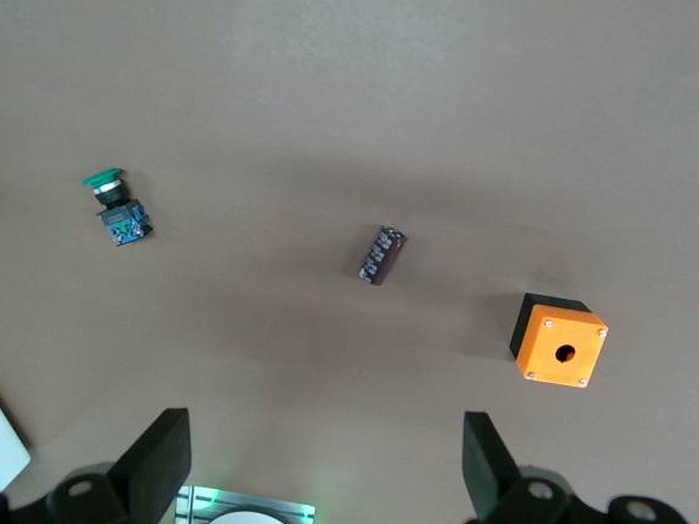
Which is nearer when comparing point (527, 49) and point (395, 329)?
point (527, 49)

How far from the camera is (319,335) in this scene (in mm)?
573

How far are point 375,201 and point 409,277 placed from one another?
3.87 inches

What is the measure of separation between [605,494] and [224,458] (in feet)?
1.75

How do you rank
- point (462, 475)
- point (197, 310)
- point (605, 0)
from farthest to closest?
point (462, 475)
point (197, 310)
point (605, 0)

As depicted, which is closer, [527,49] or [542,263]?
[527,49]

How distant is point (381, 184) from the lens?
0.50 metres

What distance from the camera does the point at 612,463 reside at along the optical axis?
0.62 metres

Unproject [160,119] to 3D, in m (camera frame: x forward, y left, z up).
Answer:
(0.491, 0.198, 0.150)

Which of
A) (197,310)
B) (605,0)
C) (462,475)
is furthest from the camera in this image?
(462,475)

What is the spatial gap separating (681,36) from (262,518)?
764 mm

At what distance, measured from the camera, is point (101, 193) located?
49.3 centimetres

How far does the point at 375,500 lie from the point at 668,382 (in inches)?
16.50

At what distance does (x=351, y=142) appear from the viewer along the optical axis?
49.0cm

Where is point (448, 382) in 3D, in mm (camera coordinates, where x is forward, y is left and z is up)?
(589, -126, -153)

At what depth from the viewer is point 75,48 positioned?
0.47 m

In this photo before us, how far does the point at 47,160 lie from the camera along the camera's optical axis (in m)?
0.51

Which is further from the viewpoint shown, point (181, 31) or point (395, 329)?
point (395, 329)

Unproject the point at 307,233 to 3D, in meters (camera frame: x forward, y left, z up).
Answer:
(0.528, 0.046, 0.033)

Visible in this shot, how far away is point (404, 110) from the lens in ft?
1.56

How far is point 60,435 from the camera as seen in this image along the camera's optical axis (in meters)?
0.65

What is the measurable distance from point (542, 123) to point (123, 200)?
45.3 cm

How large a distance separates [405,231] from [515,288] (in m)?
0.15
